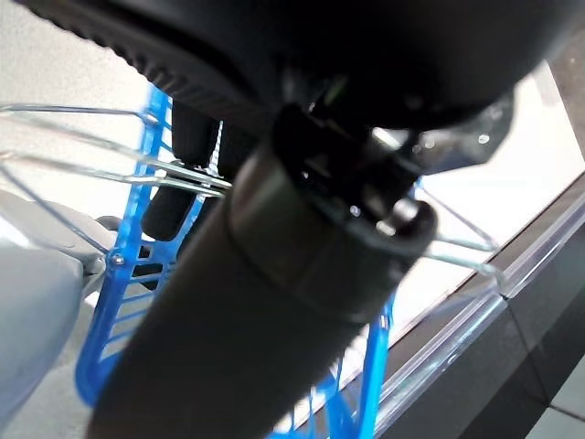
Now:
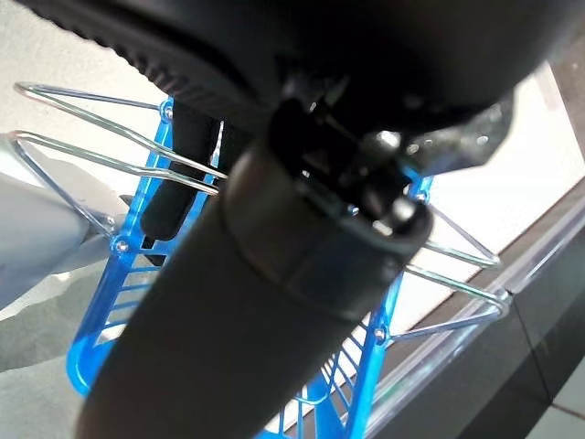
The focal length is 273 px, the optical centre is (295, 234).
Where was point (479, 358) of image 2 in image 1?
[474, 365]
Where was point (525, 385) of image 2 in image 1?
[521, 389]
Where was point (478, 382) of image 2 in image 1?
[473, 389]
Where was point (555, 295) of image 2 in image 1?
[552, 298]
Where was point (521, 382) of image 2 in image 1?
[517, 386]
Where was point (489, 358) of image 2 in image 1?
[484, 364]
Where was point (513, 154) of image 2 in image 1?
[509, 152]
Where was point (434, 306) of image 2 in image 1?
[430, 311]
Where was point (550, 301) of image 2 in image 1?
[547, 303]
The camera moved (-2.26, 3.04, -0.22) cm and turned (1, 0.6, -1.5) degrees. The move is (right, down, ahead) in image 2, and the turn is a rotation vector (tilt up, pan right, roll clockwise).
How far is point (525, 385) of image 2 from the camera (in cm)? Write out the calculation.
Match in image 1: (521, 389)
Lens distortion: small
Corrected for the turn = (521, 389) rotated by (-1, -0.6, 1.5) degrees = (514, 400)
Shift in y = 400 - 385 = 15 px
Pixels from centre = 400 - 234 = 166 px
Depth = (focal length * move down - pixels from centre * move ahead) / shift = (273 * 3.04 - 166 * (-0.22)) / 15 = (829.92 - (-36.52)) / 15 = 866.44 / 15 = 57.8 cm
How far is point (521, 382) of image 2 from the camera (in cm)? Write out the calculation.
Match in image 1: (517, 386)
Lens distortion: small
Corrected for the turn = (517, 386) rotated by (-1, -0.6, 1.5) degrees = (510, 397)
Shift in y = 397 - 382 = 15 px
Pixels from centre = 397 - 234 = 163 px
Depth = (focal length * move down - pixels from centre * move ahead) / shift = (273 * 3.04 - 163 * (-0.22)) / 15 = (829.92 - (-35.86)) / 15 = 865.78 / 15 = 57.7 cm
